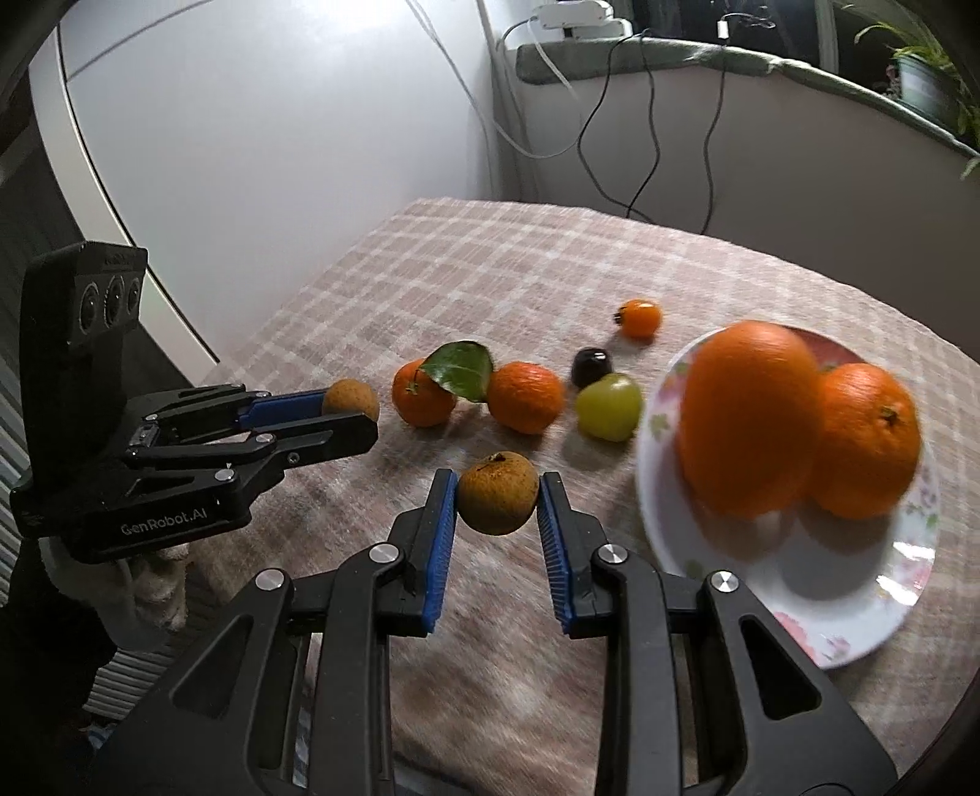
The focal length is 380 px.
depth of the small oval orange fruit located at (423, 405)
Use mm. Somewhere near 196 millimeters.
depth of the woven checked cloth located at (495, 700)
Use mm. Somewhere near 114 millimeters.
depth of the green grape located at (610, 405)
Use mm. Somewhere near 174 millimeters.
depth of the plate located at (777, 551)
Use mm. Somewhere near 121 millimeters.
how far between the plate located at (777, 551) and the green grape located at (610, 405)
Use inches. 4 inches
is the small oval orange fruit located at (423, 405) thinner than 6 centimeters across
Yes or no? yes
